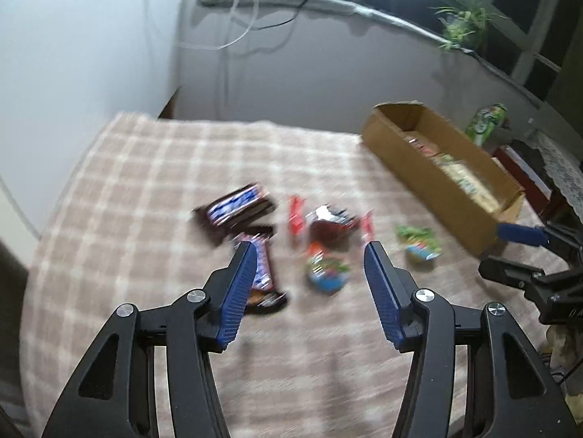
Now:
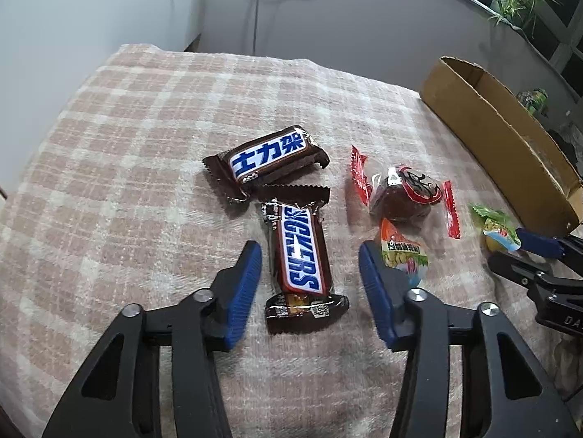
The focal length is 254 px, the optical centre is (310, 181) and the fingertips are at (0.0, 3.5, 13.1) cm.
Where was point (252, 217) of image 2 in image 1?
[227, 246]
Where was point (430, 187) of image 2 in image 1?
[347, 218]
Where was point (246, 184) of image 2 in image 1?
[222, 225]
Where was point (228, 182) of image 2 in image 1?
[209, 224]
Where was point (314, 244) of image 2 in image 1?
[265, 261]
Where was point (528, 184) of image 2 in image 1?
[452, 204]
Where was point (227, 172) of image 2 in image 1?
[208, 218]
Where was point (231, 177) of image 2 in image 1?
[211, 222]
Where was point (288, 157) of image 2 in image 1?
[247, 206]
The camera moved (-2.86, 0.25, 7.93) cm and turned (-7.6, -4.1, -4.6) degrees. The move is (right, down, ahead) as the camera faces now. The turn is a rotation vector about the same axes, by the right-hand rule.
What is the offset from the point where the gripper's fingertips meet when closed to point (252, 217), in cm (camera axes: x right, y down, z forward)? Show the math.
Same point in image 1: (227, 246)
Lens distortion: too large to triangulate
Depth by eye ≈ 14.1 cm
Right of the camera = (x - centre x) × depth / focal length = (252 - 310) × 14.1 / 254 = -3.2 cm
Down from the camera = (y - centre y) × depth / focal length = (217 - 181) × 14.1 / 254 = 2.0 cm
Offset = (right, down, depth) - fingertips = (-3.2, 2.0, 14.1) - (0.0, 3.5, 13.1) = (-3.2, -1.5, 1.0) cm
Is that point where the fingertips would close? maybe
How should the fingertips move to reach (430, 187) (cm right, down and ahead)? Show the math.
Same point in image 1: (347, 218)
Lens distortion: too large to triangulate
Depth by eye ≈ 15.1 cm
Right of the camera ≈ 7.7 cm
Down from the camera ≈ 0.4 cm
Offset = (right, down, depth) - fingertips = (7.7, 0.4, 15.1) - (0.0, 3.5, 13.1) = (7.7, -3.1, 2.0) cm
Is that point where the fingertips would close? no
